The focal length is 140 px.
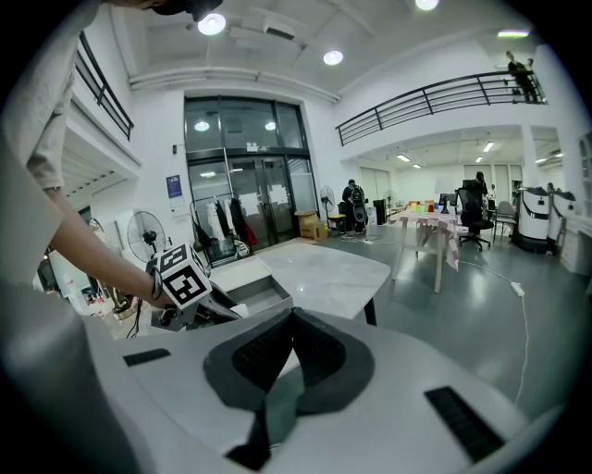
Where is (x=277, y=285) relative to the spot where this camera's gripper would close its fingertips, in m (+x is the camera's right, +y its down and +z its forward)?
(-0.040, 0.068, 0.256)

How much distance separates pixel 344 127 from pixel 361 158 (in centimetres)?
126.0

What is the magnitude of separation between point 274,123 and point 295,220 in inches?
114.90

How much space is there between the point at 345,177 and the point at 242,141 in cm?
341.2

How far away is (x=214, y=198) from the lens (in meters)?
2.810

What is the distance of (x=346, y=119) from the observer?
3.618m

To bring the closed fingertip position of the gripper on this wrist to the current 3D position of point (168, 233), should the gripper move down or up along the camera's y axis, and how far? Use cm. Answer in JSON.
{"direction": "up", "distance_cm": 18.3}

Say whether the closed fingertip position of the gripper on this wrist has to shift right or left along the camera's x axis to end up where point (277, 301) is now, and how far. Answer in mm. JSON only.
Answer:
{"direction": "left", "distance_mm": 40}

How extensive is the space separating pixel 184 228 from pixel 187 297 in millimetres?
3014

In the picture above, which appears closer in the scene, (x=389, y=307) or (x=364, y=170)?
(x=389, y=307)

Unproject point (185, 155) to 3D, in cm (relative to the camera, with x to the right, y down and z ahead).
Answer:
(-230.6, -178.2, 224.0)

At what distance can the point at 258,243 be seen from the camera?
11.583ft

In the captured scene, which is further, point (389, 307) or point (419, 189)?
point (419, 189)

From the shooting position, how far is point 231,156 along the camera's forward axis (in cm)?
283.8

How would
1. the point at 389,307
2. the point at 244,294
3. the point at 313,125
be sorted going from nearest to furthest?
the point at 244,294
the point at 389,307
the point at 313,125

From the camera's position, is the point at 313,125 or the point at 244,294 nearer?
the point at 244,294

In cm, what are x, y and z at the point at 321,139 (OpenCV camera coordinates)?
(83.0, -313.9, 375.4)

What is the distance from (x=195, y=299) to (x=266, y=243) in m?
3.514

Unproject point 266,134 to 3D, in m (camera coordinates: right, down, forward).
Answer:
(-0.761, -2.887, 3.253)

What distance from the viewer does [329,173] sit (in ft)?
13.410

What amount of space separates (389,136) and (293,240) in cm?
389.0

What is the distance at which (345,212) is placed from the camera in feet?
12.762

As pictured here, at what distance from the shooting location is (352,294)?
338 millimetres

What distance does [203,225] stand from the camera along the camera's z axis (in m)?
2.777

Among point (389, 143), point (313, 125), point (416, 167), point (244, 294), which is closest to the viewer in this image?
point (244, 294)

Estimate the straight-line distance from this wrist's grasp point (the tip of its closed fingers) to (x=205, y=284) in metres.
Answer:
0.154

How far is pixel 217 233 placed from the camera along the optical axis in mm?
2605
